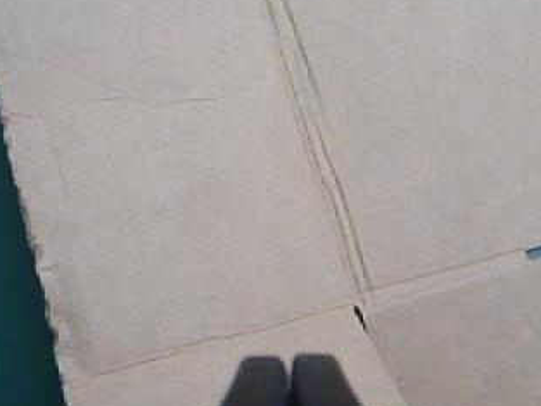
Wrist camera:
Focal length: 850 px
Check: the point at x=344, y=56 nearer than 17 centimeters to camera? Answer yes or no.
Answer: no
Would you say the point at x=177, y=351 sits under 40 centimeters away from the camera? Answer yes or no.
Answer: yes
Compute the depth of the point at x=498, y=346 in camera coordinates.
Answer: Somewhere near 27.7 centimeters.
how about the point at x=451, y=249, is it farther than 16 centimeters from the camera
Answer yes or no.
Answer: yes
depth check: the point at x=438, y=232 vs the point at x=249, y=391, which is farther
Answer: The point at x=438, y=232 is the more distant one.
please estimate depth for the point at x=515, y=68
Answer: It's 29.3 centimeters away.
Estimate the real-world distance between the point at x=177, y=351 and the point at x=249, y=391.
Answer: approx 18.0 centimeters
